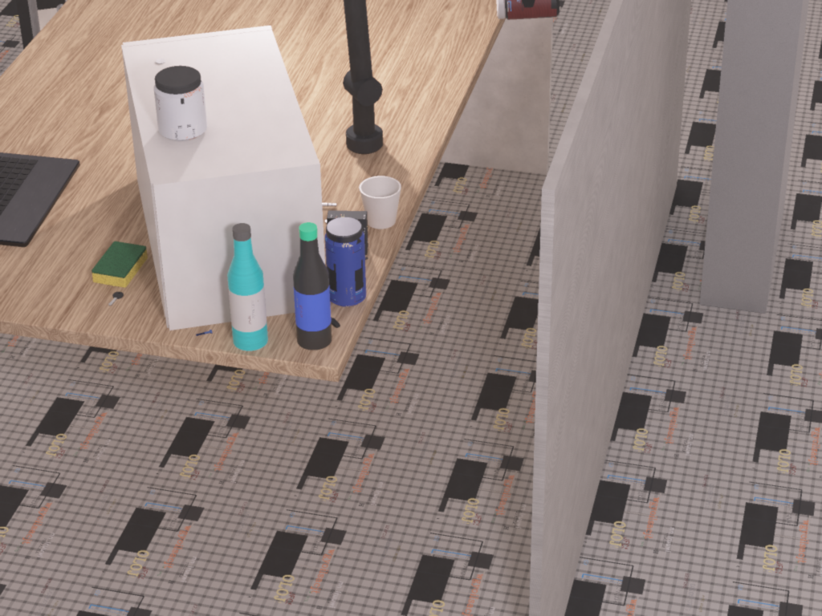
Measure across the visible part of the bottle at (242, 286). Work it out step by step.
Actual span ~ 5.9 cm
Opposite edges: (228, 288), (263, 285)
Span in pixels = sqrt((263 - 228)**2 + (288 - 285)**2) = 35 px
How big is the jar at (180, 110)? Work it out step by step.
Actual span ~ 12.7 cm
Opposite edges: (176, 65), (184, 140)
Span in pixels = sqrt((184 - 176)**2 + (140 - 65)**2) = 75 px
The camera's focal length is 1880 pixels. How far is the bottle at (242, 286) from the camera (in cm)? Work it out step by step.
Depth = focal length * actual span / span in pixels = 1880 * 5.9 / 35 = 316.9 cm
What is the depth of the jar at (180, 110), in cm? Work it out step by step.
Depth = focal length * actual span / span in pixels = 1880 * 12.7 / 75 = 318.3 cm
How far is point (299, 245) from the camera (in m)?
3.205
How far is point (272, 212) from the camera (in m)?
3.156
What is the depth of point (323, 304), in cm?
314.7
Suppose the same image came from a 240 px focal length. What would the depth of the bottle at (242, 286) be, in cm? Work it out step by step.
Depth = focal length * actual span / span in pixels = 240 * 5.9 / 35 = 40.5 cm
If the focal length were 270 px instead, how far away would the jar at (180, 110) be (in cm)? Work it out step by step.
Depth = focal length * actual span / span in pixels = 270 * 12.7 / 75 = 45.7 cm
